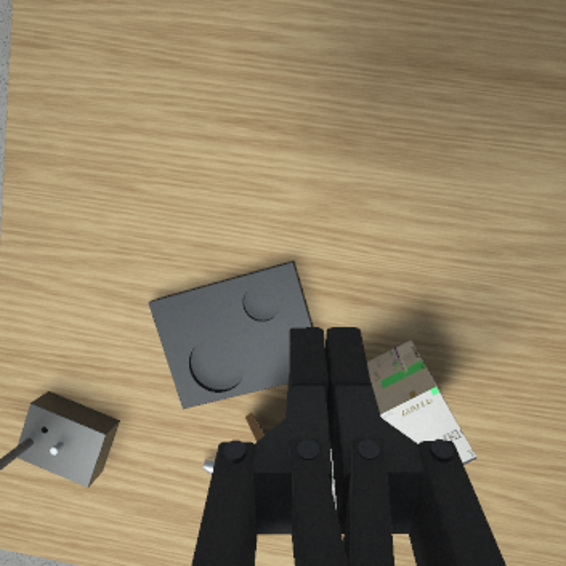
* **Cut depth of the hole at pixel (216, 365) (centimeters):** 0.6
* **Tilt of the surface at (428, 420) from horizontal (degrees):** 0
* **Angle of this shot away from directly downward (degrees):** 12
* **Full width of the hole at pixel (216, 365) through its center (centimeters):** 4.8
